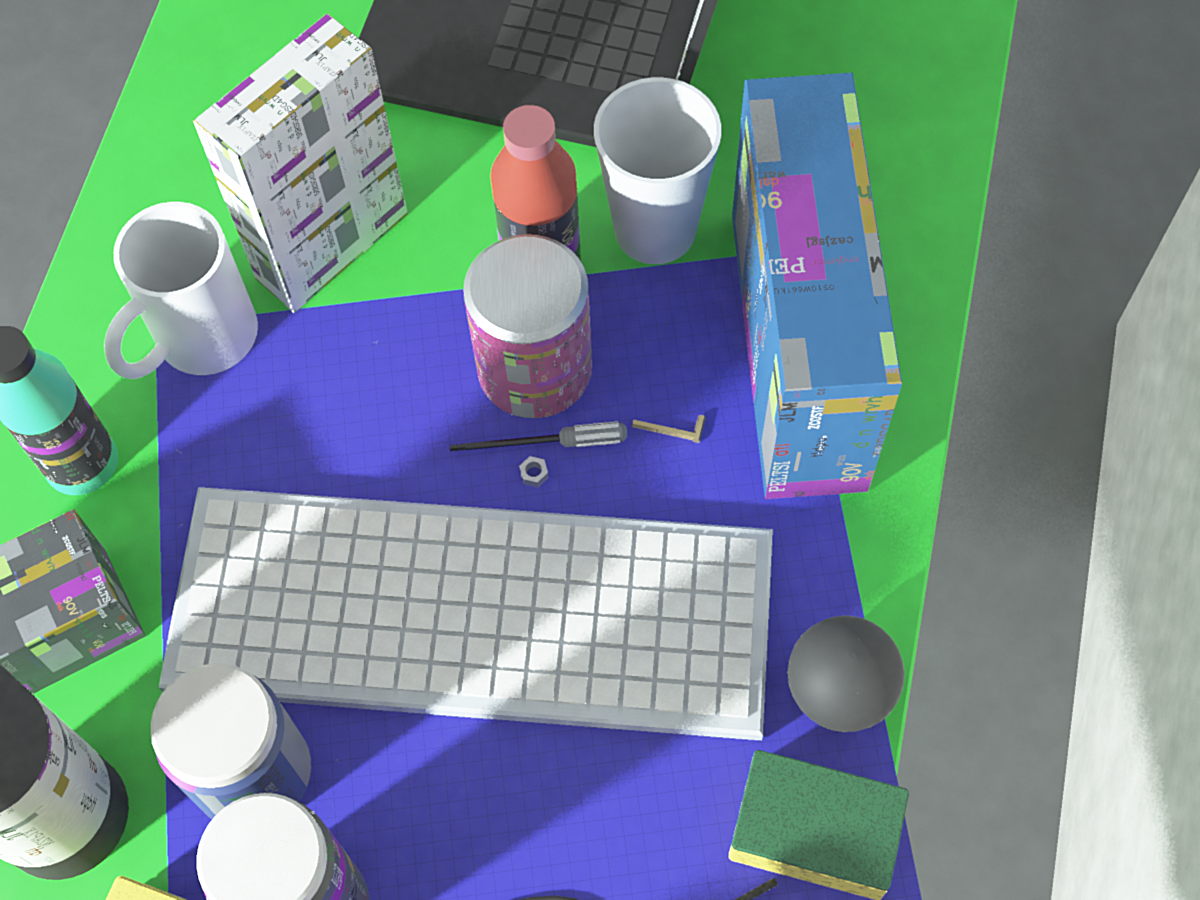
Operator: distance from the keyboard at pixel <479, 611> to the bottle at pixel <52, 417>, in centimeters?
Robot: Looks like 27.3 cm.
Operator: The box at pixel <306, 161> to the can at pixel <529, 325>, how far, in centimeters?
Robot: 17.0 cm
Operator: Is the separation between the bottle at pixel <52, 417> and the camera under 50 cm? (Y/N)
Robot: N.
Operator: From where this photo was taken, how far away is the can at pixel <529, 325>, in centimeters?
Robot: Somewhere near 100.5 cm.
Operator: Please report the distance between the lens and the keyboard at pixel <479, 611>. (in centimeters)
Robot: It's 103.0 cm away.
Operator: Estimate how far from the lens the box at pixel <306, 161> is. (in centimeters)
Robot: Maybe 103.0 cm.
